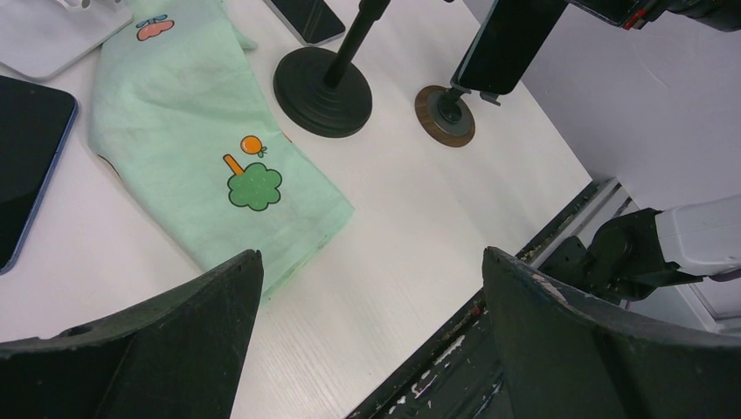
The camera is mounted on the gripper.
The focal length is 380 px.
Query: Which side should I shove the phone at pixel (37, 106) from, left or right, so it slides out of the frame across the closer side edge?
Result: Right.
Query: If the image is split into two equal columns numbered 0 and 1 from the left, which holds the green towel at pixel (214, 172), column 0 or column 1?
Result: Column 0.
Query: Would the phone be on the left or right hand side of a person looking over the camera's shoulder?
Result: Left.
